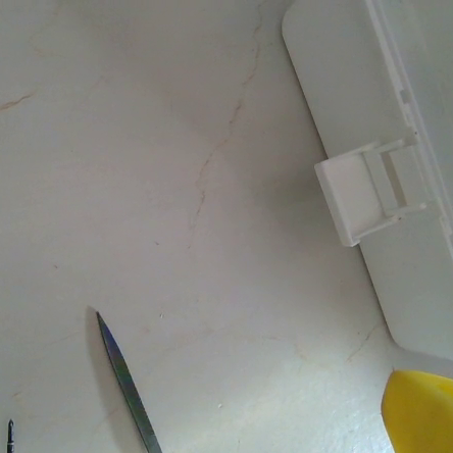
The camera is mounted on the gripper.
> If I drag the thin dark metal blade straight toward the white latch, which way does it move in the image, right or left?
Right
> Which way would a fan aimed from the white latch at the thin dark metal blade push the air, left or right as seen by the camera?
Left
